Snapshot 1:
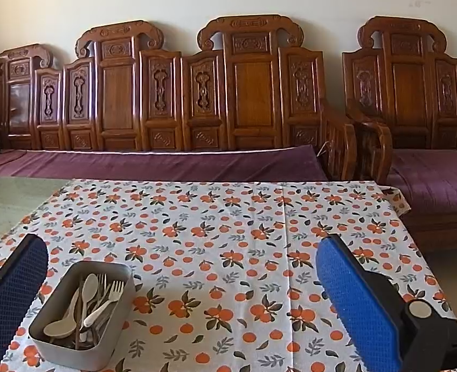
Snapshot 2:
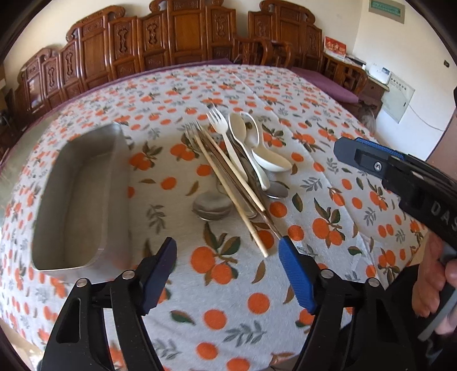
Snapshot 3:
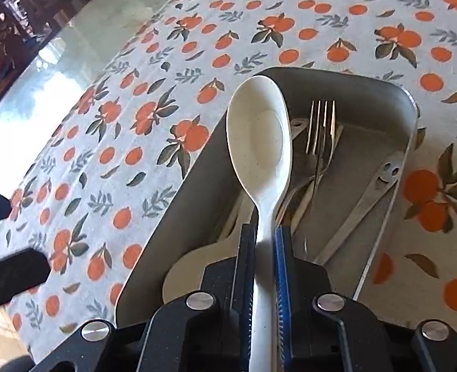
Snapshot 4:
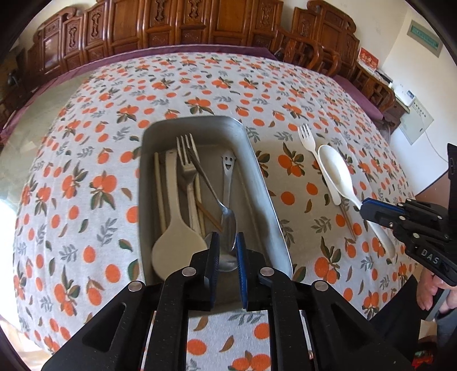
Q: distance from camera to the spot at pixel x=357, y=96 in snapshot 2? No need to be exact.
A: 0.8 m
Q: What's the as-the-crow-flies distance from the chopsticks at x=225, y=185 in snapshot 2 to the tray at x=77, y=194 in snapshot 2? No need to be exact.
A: 0.2 m
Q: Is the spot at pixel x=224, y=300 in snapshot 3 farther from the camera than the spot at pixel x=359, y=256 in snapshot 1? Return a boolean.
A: False
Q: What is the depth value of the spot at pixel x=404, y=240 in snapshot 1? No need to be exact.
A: 0.7 m
